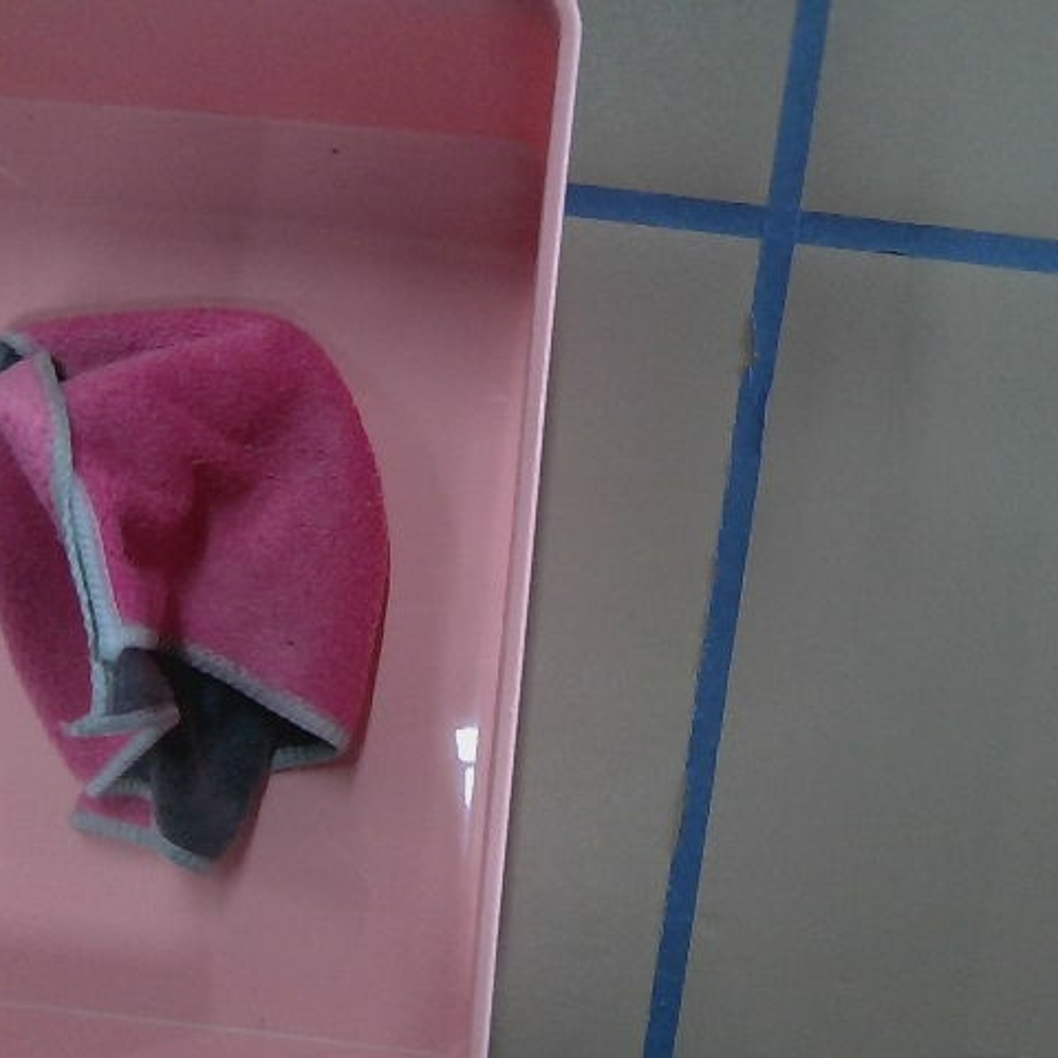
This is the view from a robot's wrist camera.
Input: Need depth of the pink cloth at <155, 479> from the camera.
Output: The pink cloth at <155, 479> sits about 11.2 in away.
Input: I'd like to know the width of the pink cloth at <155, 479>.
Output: That'd be about 4.6 in.
